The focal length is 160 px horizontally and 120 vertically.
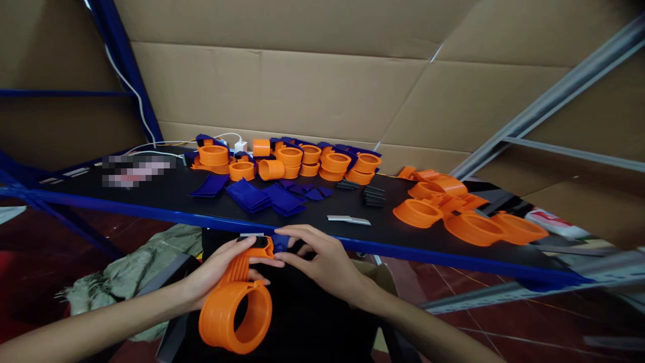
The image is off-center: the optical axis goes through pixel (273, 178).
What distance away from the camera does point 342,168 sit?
480mm

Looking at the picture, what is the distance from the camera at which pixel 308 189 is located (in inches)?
17.10

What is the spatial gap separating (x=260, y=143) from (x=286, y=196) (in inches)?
8.40

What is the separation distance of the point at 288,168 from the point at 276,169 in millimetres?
54

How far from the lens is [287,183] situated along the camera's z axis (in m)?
0.439

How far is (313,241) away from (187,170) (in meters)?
0.452

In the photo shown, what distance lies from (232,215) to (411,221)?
0.420 metres

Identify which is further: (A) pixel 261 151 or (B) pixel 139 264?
(B) pixel 139 264

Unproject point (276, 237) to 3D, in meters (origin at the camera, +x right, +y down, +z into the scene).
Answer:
(0.005, 0.137, 0.281)

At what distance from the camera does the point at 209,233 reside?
19.56 inches

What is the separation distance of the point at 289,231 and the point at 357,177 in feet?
1.229

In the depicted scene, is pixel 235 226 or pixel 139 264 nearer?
pixel 235 226

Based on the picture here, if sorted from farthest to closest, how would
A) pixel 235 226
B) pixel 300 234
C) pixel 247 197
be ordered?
pixel 247 197 > pixel 235 226 > pixel 300 234

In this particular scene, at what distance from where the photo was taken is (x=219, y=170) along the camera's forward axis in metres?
0.489

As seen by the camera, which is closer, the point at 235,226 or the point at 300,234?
the point at 300,234

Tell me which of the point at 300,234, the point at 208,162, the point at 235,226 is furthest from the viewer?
the point at 208,162

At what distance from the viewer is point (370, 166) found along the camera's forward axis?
0.502m

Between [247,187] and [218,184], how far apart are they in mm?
72

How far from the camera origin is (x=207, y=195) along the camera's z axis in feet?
1.195

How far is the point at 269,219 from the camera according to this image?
1.189 feet

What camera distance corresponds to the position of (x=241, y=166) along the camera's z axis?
1.591 feet

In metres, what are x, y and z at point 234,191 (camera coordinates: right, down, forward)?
(-0.095, 0.043, 0.398)

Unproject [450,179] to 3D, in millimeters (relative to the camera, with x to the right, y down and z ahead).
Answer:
(523, 5, 476)
